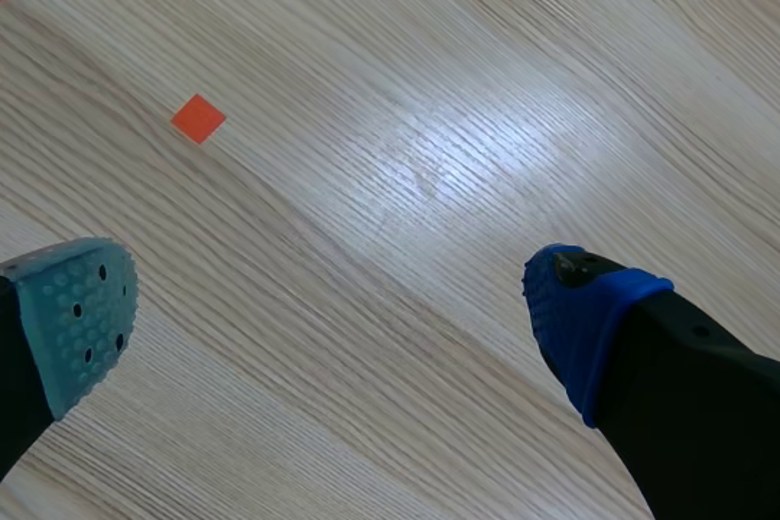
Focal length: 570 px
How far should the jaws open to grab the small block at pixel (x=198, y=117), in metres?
Looks like 0.021 m.
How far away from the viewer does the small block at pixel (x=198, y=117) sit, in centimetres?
Roughly 28.9 cm from the viewpoint.
